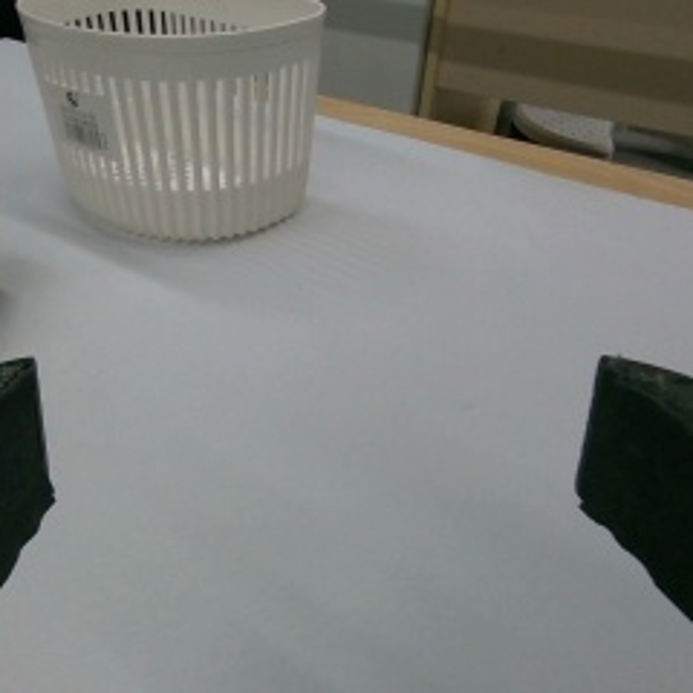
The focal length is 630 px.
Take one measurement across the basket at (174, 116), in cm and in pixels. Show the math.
True size ≈ 13.0 cm
Opposite edges: (50, 121), (313, 121)
Size in pixels = 313 - 50 = 263 px
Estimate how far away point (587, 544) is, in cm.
18.5
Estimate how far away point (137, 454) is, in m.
0.214
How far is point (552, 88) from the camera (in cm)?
130.5
